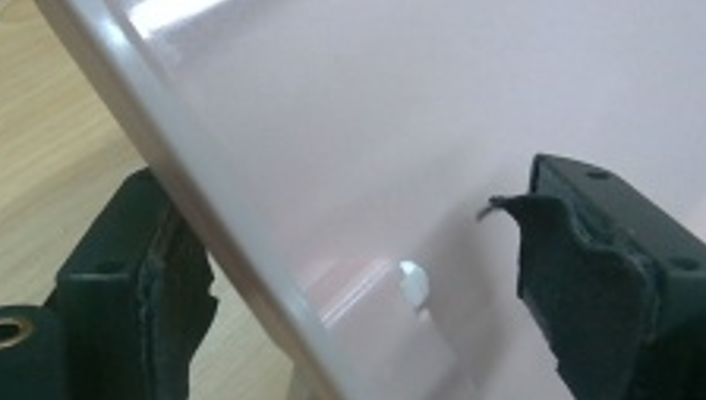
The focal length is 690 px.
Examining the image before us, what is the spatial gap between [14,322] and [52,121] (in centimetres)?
24.3

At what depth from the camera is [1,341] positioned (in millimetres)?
71

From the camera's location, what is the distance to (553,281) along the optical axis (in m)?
0.104

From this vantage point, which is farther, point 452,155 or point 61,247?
point 61,247

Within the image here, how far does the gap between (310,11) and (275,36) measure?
0.034ft

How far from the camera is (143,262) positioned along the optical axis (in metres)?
0.080

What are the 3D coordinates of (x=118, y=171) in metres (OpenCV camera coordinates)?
(-0.098, -0.012, 0.283)

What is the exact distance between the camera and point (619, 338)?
0.282ft

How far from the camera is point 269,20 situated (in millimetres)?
127

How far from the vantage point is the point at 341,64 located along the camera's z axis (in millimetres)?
135

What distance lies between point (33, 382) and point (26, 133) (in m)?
0.251

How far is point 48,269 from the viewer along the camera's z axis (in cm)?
25.3

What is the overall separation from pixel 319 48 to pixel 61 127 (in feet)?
0.650

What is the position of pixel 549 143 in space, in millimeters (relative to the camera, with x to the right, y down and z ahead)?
(47, -14, 167)

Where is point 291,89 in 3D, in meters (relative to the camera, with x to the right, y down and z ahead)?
(-0.012, -0.020, 0.127)

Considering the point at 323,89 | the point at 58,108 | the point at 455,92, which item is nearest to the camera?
the point at 323,89

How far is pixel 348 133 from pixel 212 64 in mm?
29

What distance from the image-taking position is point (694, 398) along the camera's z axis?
0.082 metres

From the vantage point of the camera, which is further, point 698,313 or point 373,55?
point 373,55

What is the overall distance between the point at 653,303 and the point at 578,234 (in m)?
0.017

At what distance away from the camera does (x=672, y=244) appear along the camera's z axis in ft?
0.280

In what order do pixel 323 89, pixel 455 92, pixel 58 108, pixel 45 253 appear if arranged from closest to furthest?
pixel 323 89 → pixel 455 92 → pixel 45 253 → pixel 58 108
